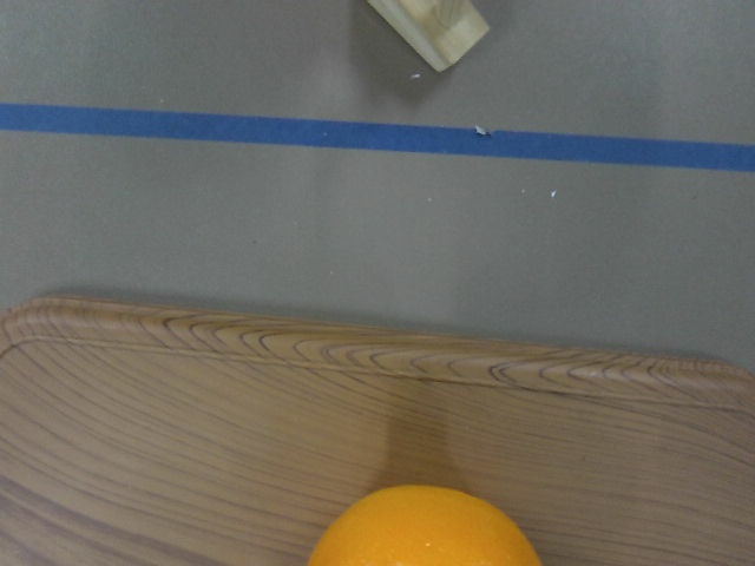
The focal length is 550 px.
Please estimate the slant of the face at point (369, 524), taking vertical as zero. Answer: 19 degrees
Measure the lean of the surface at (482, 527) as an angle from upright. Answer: 18 degrees
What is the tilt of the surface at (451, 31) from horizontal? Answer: 29 degrees
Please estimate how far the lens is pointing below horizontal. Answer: 89 degrees
